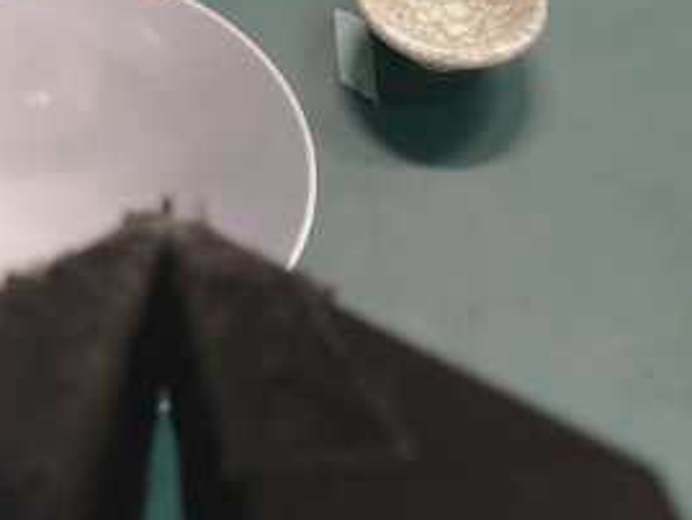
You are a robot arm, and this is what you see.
Comparing how far pixel (343, 408) and pixel (484, 178) are from the camera, the nearer is pixel (343, 408).
Pixel (389, 274) sits 49.2 cm from the camera.
The camera is separated from pixel (57, 99) by 49.2 cm.
The camera sees pixel (37, 212) at a depth of 47.9 cm.
Along the camera's viewing axis, pixel (268, 91) is 46.2 cm out.
From the lens, pixel (680, 333) is about 49.2 cm away.
Taking depth into account, pixel (389, 274) and pixel (484, 178) are 5.3 cm apart.
